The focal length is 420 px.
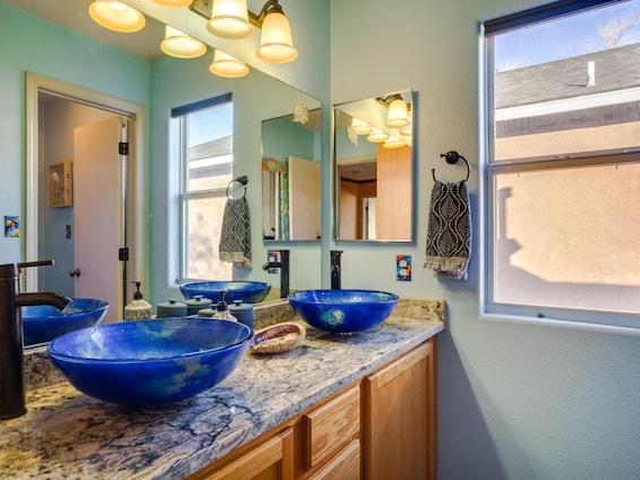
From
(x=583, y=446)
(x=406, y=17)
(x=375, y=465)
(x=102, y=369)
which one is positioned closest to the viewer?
(x=102, y=369)

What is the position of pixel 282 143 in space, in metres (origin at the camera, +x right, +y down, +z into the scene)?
(-0.18, -0.48, 2.08)

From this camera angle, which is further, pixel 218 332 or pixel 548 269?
pixel 548 269

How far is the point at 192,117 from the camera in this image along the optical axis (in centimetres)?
159

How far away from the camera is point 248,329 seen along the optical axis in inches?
41.8

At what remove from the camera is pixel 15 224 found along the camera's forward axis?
109 cm

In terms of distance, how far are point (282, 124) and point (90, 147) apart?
1.01 metres

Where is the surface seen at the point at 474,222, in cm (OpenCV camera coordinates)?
(68, -8, 186)

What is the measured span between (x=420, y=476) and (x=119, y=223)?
1.55 metres

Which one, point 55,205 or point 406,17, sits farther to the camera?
point 406,17

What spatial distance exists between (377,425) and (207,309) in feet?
2.25

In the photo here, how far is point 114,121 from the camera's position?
4.36ft

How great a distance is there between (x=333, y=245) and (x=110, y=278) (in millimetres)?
1236

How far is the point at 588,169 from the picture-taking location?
1.74m

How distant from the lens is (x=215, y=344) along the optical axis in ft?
3.65

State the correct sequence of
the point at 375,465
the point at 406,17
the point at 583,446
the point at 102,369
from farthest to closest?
the point at 406,17 > the point at 583,446 > the point at 375,465 > the point at 102,369

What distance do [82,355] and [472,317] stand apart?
152 centimetres

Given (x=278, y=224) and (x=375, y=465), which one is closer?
(x=375, y=465)

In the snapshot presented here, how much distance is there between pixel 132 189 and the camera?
1.41m

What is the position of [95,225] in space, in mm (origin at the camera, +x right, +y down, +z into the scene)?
(-685, -44, 1272)

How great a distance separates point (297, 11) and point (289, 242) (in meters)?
1.14

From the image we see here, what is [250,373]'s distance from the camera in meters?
1.16

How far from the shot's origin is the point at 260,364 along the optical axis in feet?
4.10
